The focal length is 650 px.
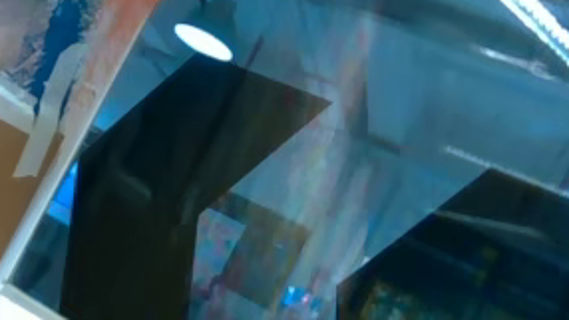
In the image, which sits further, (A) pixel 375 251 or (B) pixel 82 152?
(B) pixel 82 152

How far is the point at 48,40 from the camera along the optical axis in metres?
0.77

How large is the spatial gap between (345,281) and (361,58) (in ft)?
0.94

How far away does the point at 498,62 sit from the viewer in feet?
2.80

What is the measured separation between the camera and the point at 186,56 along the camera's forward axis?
3.049ft

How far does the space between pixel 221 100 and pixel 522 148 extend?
0.37 m

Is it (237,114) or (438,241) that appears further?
(237,114)

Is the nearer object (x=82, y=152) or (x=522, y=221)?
(x=522, y=221)

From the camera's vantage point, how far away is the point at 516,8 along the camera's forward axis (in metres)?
0.86

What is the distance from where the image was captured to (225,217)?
86.2 centimetres

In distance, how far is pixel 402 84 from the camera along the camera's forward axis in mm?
867

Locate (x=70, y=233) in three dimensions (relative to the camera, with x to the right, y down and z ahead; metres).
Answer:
(-0.306, 0.104, 0.889)

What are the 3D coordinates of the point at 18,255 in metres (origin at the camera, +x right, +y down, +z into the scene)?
(-0.379, 0.135, 0.870)

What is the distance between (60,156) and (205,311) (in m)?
0.30

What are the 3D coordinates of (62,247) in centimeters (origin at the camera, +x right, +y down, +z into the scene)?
(-31.7, 12.4, 88.4)

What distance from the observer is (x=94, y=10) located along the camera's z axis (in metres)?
0.83

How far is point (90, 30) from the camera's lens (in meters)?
0.84

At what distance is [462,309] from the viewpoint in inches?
31.29

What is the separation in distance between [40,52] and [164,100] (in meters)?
0.21

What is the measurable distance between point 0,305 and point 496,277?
64.5 centimetres

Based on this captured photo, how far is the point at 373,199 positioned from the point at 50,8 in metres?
0.46
